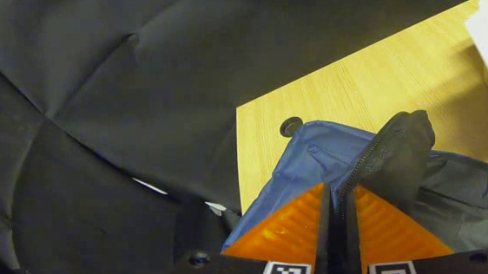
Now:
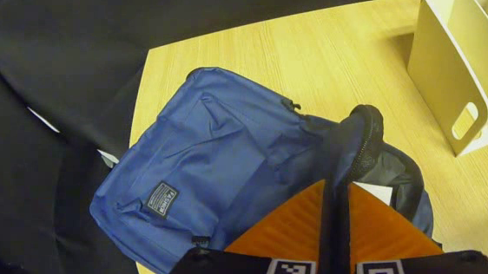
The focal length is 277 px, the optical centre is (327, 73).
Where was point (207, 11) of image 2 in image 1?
[284, 62]
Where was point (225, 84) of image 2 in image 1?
[327, 134]
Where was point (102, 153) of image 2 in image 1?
[210, 204]
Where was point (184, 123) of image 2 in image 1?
[297, 174]
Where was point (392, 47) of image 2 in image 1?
[466, 61]
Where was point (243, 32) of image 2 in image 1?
[321, 75]
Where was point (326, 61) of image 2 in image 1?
[410, 87]
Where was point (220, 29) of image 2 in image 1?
[300, 74]
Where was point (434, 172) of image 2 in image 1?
out of view
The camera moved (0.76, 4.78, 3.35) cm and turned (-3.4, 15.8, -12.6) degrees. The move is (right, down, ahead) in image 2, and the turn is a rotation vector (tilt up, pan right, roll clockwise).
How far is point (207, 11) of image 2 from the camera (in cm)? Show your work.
Match in image 1: (284, 62)
Lens distortion: too large to triangulate
Depth by eye ≈ 56.2 cm
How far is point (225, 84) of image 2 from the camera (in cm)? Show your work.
Match in image 1: (327, 134)
Lens distortion: too large to triangulate
Depth by eye ≈ 36.3 cm
